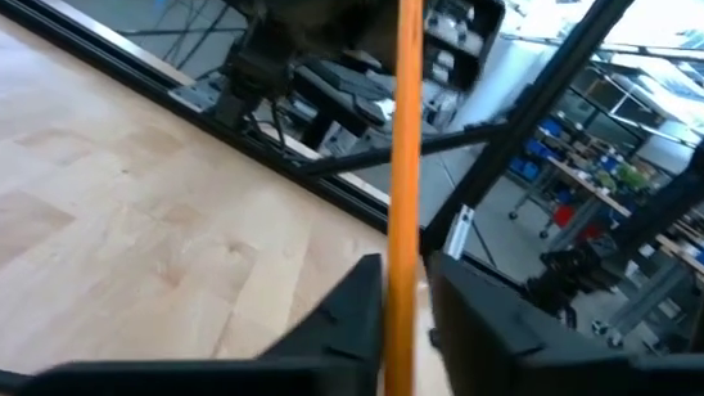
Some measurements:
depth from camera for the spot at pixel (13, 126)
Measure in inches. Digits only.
15.0
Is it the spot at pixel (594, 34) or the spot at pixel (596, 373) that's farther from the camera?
spot at pixel (594, 34)
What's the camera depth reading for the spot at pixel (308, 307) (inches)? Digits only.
15.7
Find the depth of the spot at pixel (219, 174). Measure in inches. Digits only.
20.3
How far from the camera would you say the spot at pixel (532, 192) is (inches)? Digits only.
195.6
